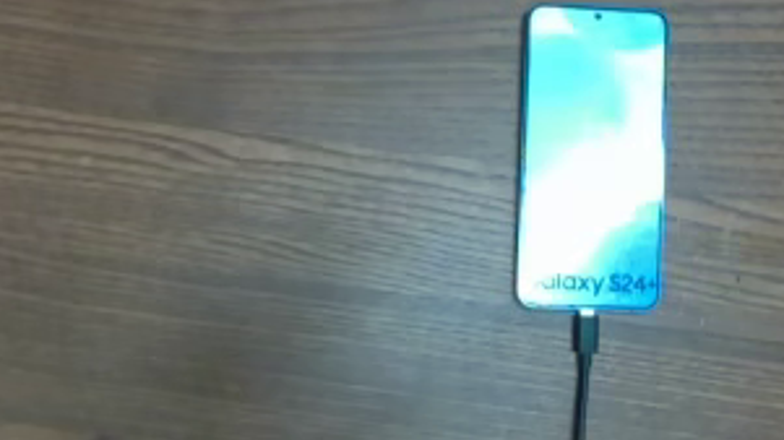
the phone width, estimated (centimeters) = 8
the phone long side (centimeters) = 16
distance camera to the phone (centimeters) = 44
